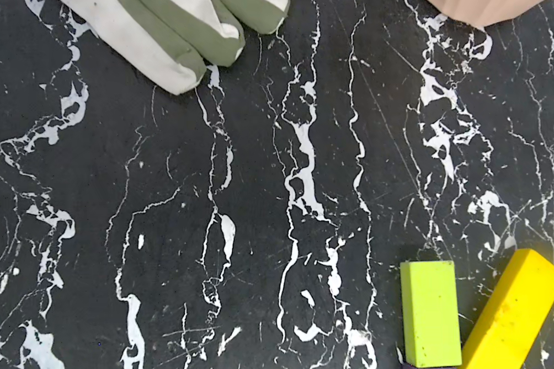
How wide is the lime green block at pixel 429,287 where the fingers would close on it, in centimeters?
3.3 cm
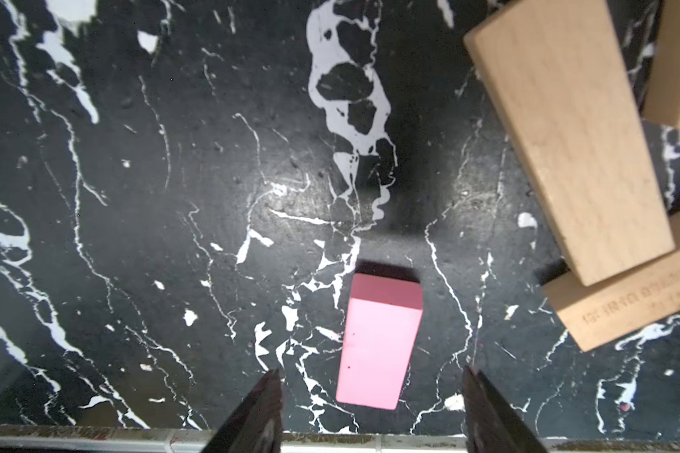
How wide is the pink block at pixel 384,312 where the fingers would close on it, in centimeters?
2.8 cm
